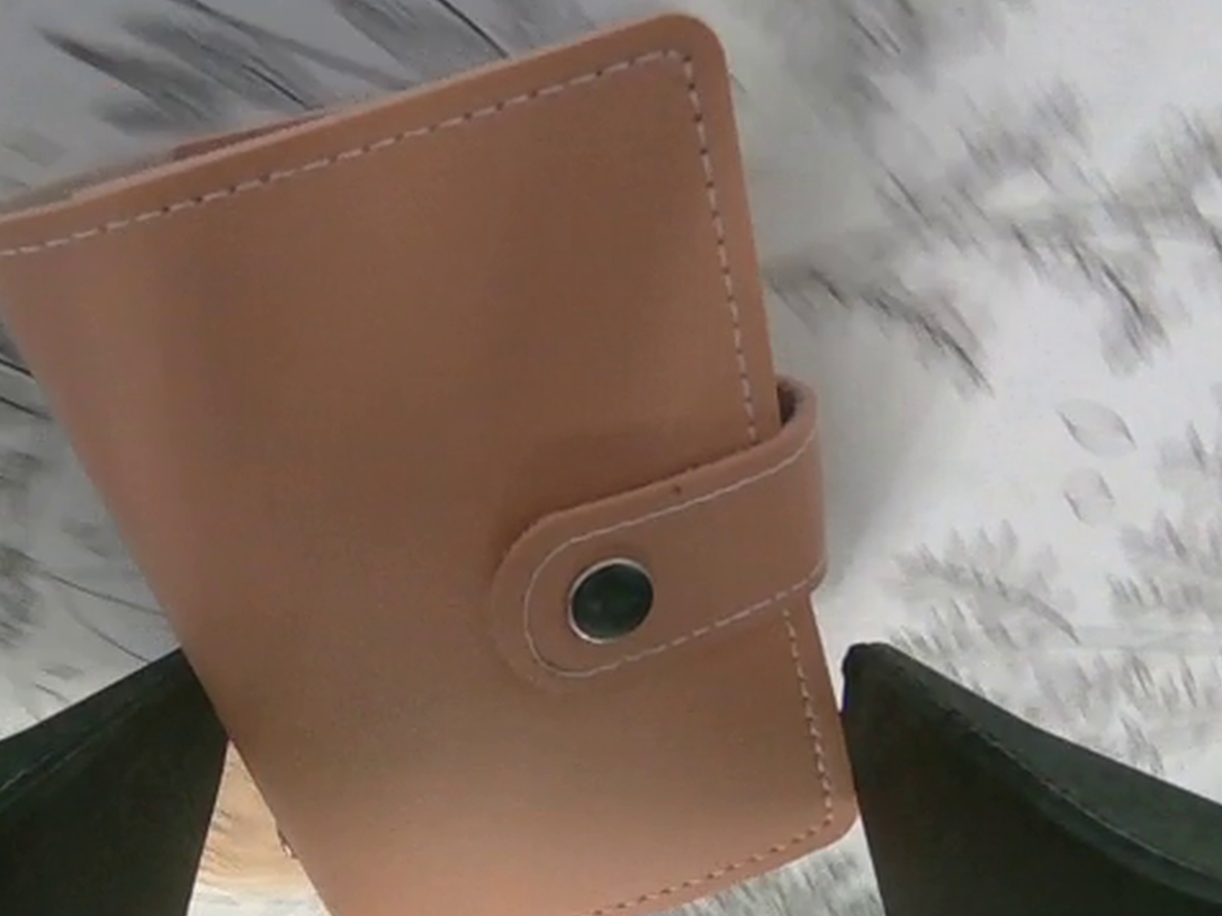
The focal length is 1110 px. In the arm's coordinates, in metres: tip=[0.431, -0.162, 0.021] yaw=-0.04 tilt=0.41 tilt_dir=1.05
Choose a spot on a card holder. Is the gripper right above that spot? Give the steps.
Card holder: at (387, 328)
Going straight down, the gripper lands at: (539, 652)
Offset right in the image: about -0.018 m
Offset up in the image: about 0.054 m
Image right, in the arm's axes = (cos(yaw), sin(yaw)) = (cos(-0.04), sin(-0.04)) = (0.999, -0.040)
Image up, in the arm's axes = (-sin(yaw), cos(yaw)) = (0.040, 0.999)
Move = offset right * image right + offset up * image up = -0.018 * (0.999, -0.040) + 0.054 * (0.040, 0.999) = (-0.016, 0.055) m
Target = tip + move = (0.431, -0.162) + (-0.016, 0.055) = (0.415, -0.107) m
Distance to move = sqrt((-0.016)^2 + 0.055^2) = 0.057 m
Lined up (within 0.02 m)? 0.057 >= 0.02, so no
